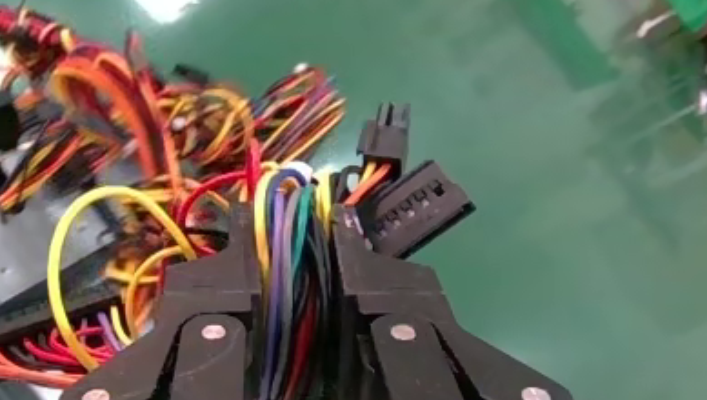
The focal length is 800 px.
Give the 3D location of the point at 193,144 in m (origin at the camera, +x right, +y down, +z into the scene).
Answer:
(-0.080, -0.028, 0.389)

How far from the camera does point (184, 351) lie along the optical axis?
0.10 metres

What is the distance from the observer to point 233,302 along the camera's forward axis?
12.2 cm

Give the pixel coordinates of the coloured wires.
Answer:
(288, 310)

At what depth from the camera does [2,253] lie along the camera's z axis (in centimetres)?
34.2

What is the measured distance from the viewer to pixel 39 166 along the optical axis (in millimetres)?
357

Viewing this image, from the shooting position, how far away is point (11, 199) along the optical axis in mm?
355

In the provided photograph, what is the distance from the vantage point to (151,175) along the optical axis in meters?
0.33

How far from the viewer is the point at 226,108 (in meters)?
0.41

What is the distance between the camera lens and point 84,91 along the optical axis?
1.084 ft
